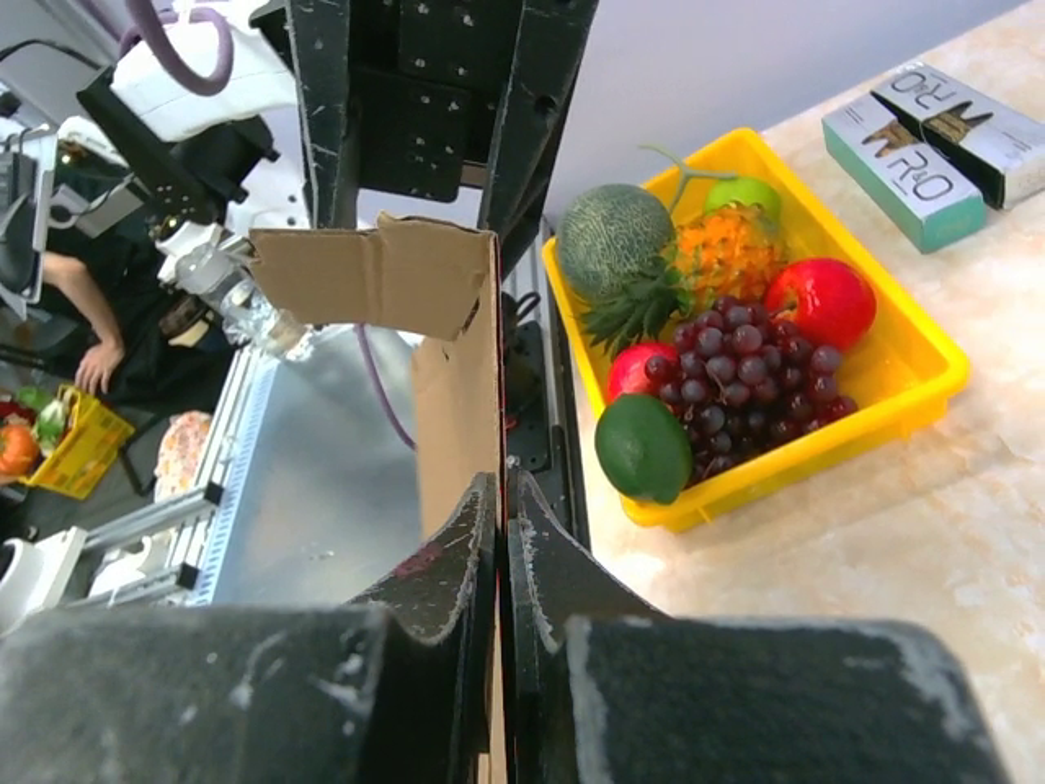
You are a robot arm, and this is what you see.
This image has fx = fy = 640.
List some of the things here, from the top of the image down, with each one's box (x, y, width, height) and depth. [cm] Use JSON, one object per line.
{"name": "white teal box", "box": [821, 95, 165, 158], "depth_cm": 51.4}
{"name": "yellow plastic basket", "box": [542, 129, 428, 402], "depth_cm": 48.2}
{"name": "green apple", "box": [704, 176, 76, 46], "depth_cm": 58.4}
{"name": "green melon", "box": [557, 185, 117, 117], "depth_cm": 58.7}
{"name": "orange pineapple", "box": [668, 203, 119, 109], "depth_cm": 51.7}
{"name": "clear plastic bottle", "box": [175, 245, 139, 116], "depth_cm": 85.3}
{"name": "red apple", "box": [764, 258, 113, 93], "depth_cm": 46.5}
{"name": "red grape bunch", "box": [645, 296, 212, 189], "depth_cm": 45.2}
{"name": "red apple", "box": [607, 341, 72, 62], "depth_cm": 52.3}
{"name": "yellow plastic basket", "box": [21, 385, 113, 115], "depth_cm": 303.2}
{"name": "green avocado", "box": [594, 395, 98, 110], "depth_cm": 43.5}

